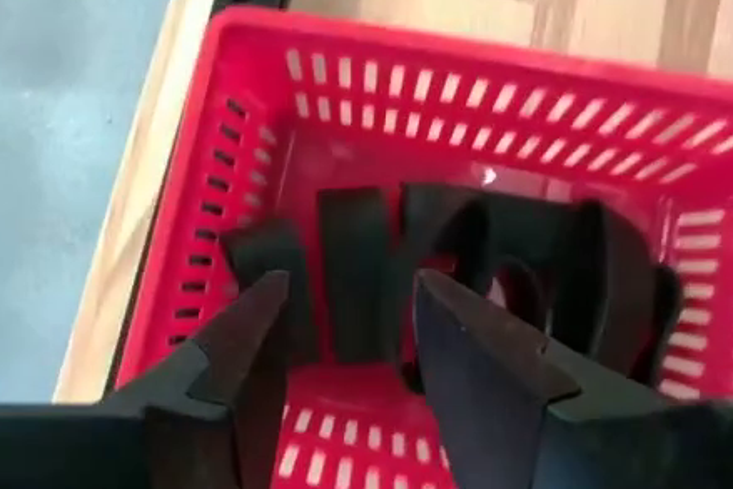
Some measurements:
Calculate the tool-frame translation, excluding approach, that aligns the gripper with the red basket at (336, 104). 2 millimetres left / 29 millimetres up.
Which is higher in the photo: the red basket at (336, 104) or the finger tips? The red basket at (336, 104).
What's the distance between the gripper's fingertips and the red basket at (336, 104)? Approximately 68 millimetres.
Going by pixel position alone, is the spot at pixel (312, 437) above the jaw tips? No.
